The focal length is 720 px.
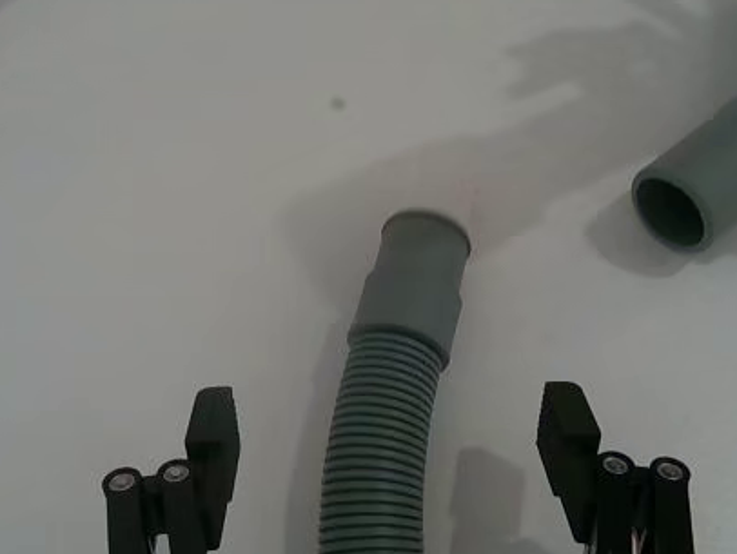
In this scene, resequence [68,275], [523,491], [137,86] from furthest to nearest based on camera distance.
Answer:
[137,86] > [68,275] > [523,491]

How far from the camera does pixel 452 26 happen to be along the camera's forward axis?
0.813 feet

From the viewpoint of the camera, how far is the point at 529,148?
0.211m

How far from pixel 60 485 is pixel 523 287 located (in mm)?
118

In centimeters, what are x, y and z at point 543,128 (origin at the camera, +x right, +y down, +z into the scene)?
(5.2, -4.4, 21.6)

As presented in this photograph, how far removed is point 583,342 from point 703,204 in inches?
1.65

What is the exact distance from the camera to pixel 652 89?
0.732 ft

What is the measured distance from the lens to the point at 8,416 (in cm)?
15.9

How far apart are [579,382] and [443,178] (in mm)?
71

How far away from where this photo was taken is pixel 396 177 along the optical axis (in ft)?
0.669

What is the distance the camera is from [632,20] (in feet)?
0.793

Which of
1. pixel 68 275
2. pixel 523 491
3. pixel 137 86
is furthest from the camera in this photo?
pixel 137 86

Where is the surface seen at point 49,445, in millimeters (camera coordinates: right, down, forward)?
(-71, 37, 155)

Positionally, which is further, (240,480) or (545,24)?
(545,24)

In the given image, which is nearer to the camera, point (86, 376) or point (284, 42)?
point (86, 376)

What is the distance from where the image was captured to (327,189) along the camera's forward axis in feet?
0.659

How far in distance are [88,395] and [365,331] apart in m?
0.068

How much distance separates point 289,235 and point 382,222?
2.5cm

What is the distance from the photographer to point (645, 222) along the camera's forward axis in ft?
0.616

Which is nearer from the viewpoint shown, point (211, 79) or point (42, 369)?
point (42, 369)

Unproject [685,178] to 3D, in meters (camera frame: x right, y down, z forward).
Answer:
(0.074, -0.023, 0.168)

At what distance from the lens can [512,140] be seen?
0.699 feet
